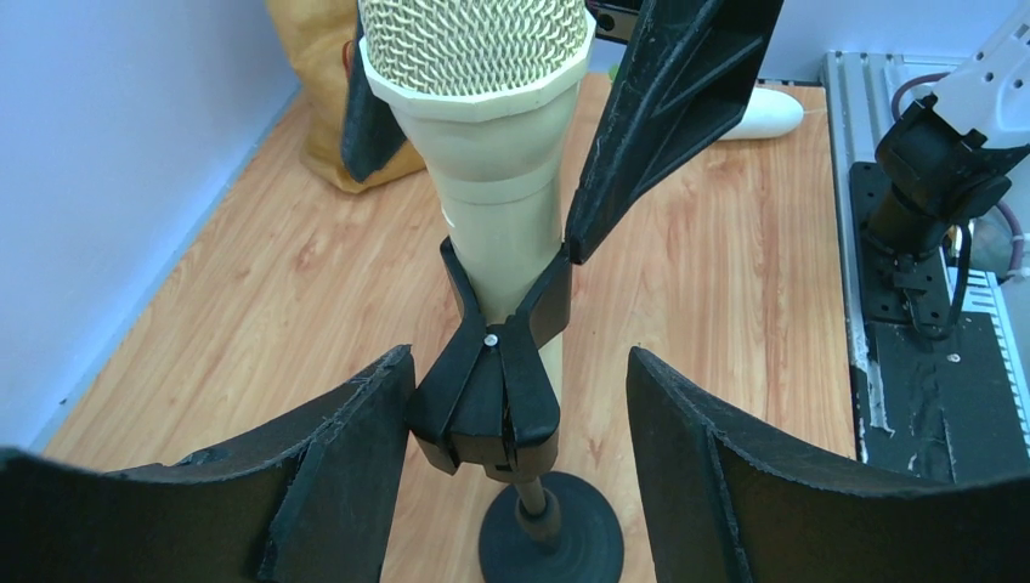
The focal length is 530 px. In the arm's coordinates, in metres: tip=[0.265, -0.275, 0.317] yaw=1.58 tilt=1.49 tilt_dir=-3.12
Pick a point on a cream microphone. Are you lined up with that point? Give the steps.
Cream microphone: at (474, 63)
Going straight down, the gripper lands at: (519, 357)
Error right in the image ≈ 0.003 m
Error up in the image ≈ 0.018 m
Image right, in the arm's axes = (cos(yaw), sin(yaw)) = (cos(1.58), sin(1.58)) = (-0.009, 1.000)
Image up, in the arm's axes = (-sin(yaw), cos(yaw)) = (-1.000, -0.009)
Move = error right × image right + error up × image up = 0.003 × (-0.009, 1.000) + 0.018 × (-1.000, -0.009) = (-0.018, 0.003) m
Target = tip + move = (0.265, -0.275) + (-0.018, 0.003) = (0.247, -0.272) m
Distance to move = √((-0.018)² + 0.003²) = 0.018 m
Lined up (within 0.02 m)? 0.018 < 0.02, so yes
